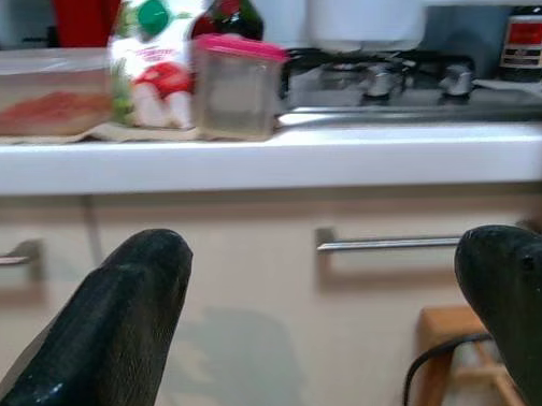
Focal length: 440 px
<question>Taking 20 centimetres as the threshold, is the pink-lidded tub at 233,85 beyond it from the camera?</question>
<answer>Yes.</answer>
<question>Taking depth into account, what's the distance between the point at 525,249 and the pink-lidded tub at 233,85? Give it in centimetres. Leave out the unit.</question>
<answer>26.1</answer>
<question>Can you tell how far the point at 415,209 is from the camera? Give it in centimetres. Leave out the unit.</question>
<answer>35.7</answer>
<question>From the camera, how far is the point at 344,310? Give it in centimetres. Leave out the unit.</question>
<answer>39.6</answer>
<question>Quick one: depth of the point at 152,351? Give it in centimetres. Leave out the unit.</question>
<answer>7.8</answer>
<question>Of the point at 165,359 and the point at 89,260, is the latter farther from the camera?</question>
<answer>Yes.</answer>
